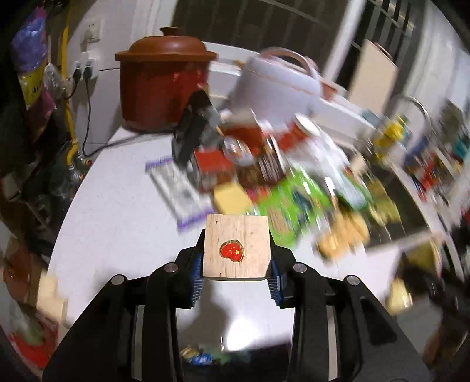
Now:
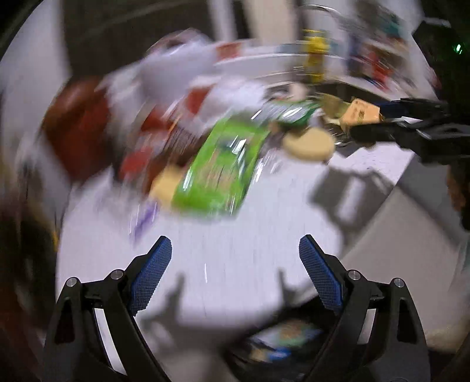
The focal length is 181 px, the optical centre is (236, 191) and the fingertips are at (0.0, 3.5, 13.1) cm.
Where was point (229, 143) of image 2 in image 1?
[300, 196]
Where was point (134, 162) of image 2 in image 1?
[211, 159]
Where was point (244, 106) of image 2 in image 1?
[322, 167]
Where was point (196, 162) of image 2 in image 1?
[270, 197]
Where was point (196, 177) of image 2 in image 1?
[264, 211]
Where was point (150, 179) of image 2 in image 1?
[216, 183]
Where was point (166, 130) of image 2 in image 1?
[253, 148]
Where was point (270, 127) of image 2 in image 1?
[332, 200]
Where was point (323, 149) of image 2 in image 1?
[357, 240]
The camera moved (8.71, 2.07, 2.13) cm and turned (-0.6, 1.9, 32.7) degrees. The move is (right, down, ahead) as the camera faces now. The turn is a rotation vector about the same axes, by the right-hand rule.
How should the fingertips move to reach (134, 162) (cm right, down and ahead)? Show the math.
In image 1: (211, 159)
Lens distortion: too large to triangulate
Depth by eye ≈ 23.1 cm
Right of the camera ≈ -14.7 cm
Down from the camera ≈ -4.1 cm
From the fingertips = (right, down, depth) - fingertips = (-14.7, -4.1, 23.1) - (0.0, 3.5, 13.1) = (-14.7, -7.6, 10.0) cm
Between the fingers? no
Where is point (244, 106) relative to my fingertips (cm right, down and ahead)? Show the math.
In image 1: (322, 167)
Lens distortion: too large to triangulate
Depth by eye ≈ 25.2 cm
Right of the camera ≈ 1.2 cm
Down from the camera ≈ -12.7 cm
From the fingertips = (right, down, depth) - fingertips = (1.2, -12.7, 25.2) - (0.0, 3.5, 13.1) = (1.2, -16.2, 12.1) cm
Between the fingers? no
